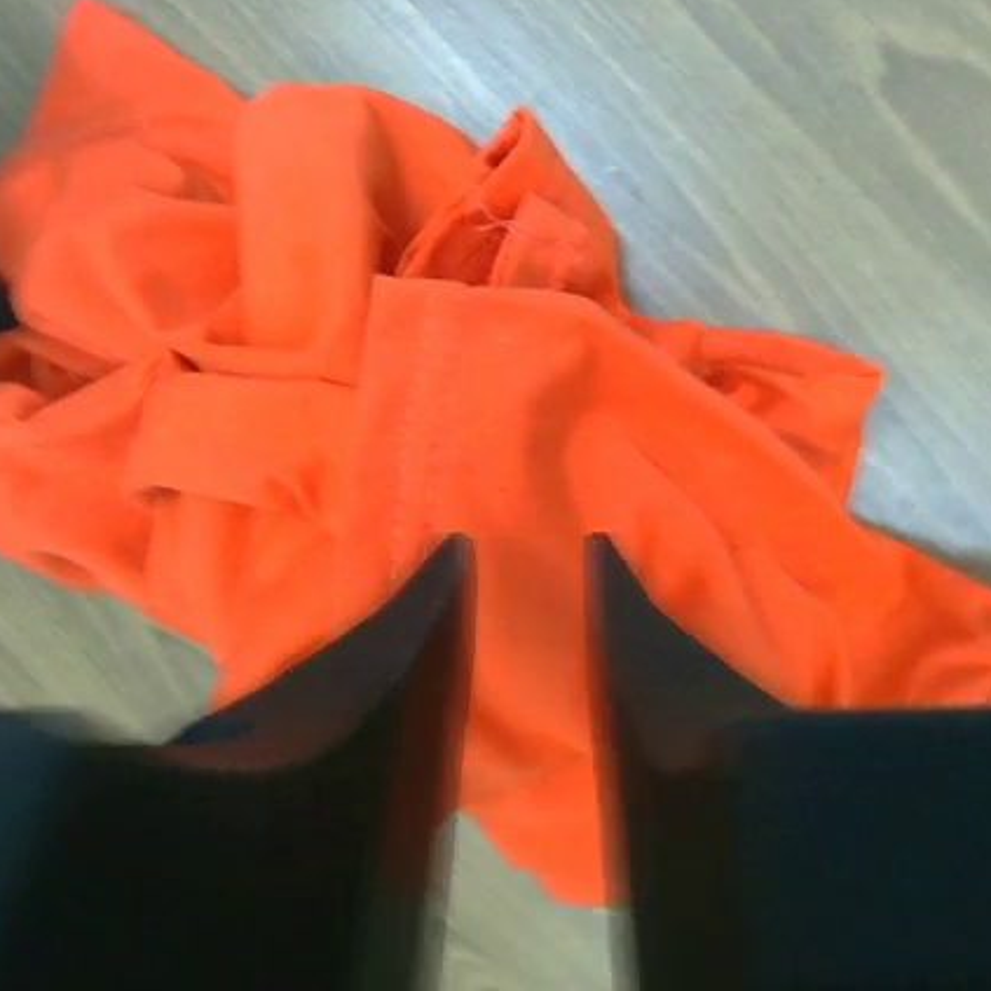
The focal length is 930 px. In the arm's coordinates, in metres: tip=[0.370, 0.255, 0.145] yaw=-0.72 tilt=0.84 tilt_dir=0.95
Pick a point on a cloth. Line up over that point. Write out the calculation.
Cloth: at (329, 336)
Going straight down, the gripper lands at: (565, 514)
Offset right in the image ≈ -0.056 m
Offset up in the image ≈ 0.041 m
Image right, in the arm's axes = (cos(yaw), sin(yaw)) = (cos(-0.72), sin(-0.72)) = (0.752, -0.659)
Image up, in the arm's axes = (-sin(yaw), cos(yaw)) = (0.659, 0.752)
Move = offset right · image right + offset up · image up = -0.056 · (0.752, -0.659) + 0.041 · (0.659, 0.752) = (-0.015, 0.068) m
Target = tip + move = (0.370, 0.255) + (-0.015, 0.068) = (0.355, 0.323) m
Distance to move = √((-0.015)² + 0.068²) = 0.070 m
Lined up before moving (within 0.02 m)? 0.070 ≥ 0.02, so no
